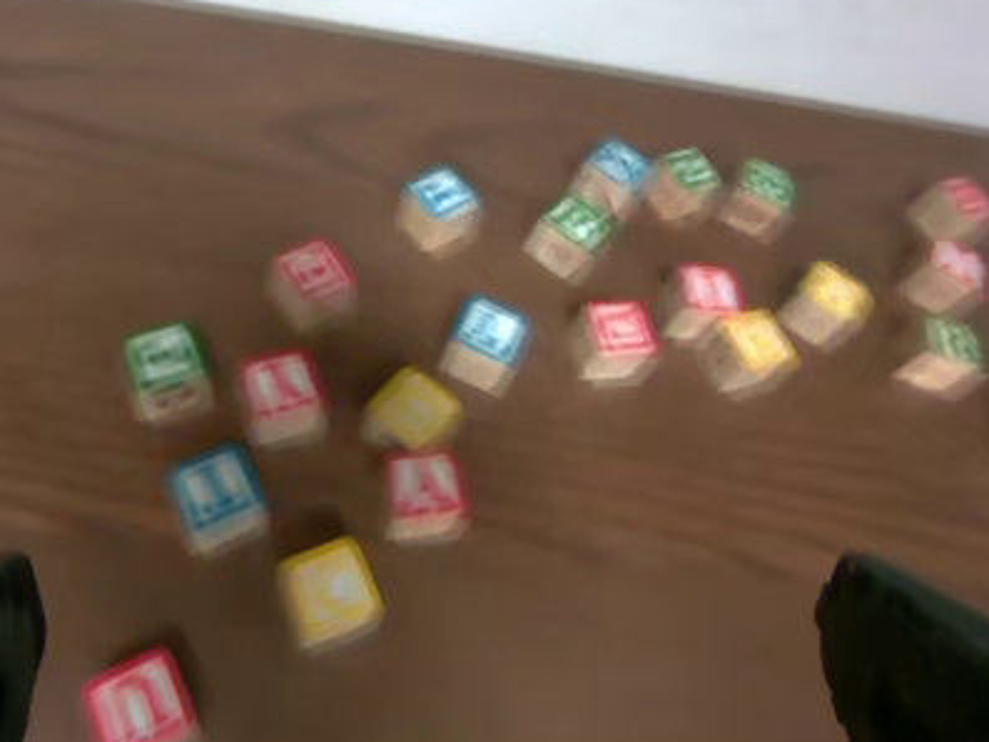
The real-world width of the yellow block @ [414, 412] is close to 3.6 cm.
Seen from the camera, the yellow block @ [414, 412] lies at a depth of 36.5 cm.
